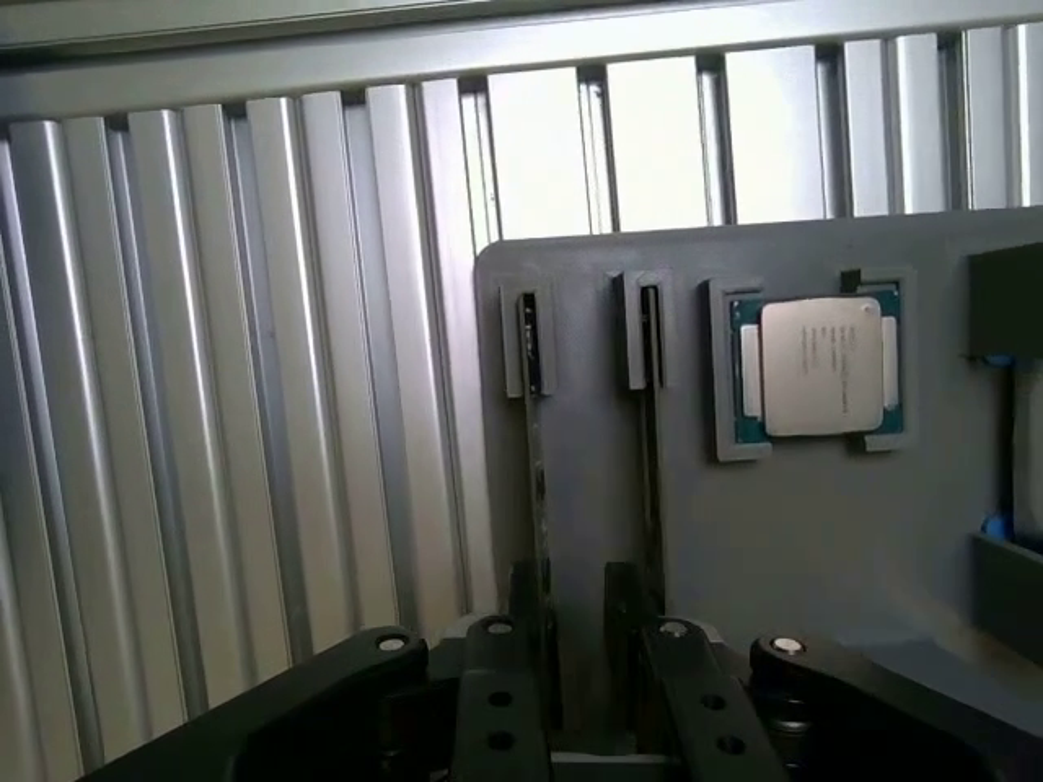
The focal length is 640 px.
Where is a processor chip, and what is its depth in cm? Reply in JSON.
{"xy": [820, 342], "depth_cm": 19.6}
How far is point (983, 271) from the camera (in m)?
0.201
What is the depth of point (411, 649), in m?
0.099
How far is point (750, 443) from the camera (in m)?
0.202
